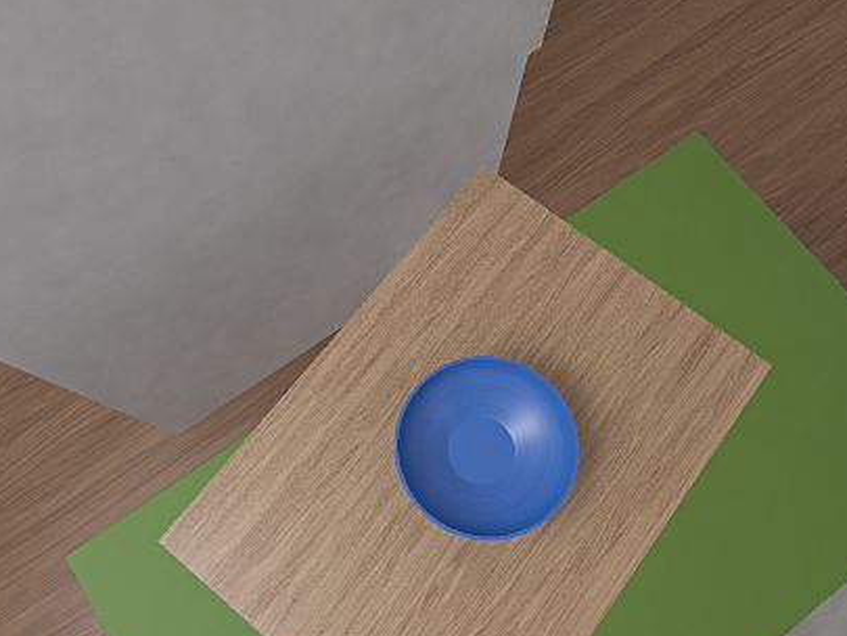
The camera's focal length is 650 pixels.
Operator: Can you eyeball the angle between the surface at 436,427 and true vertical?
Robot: 61 deg
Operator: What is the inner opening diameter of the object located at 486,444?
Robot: 7.7 in
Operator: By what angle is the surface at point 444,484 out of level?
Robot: 29 deg
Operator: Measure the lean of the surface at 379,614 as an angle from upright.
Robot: 90 deg
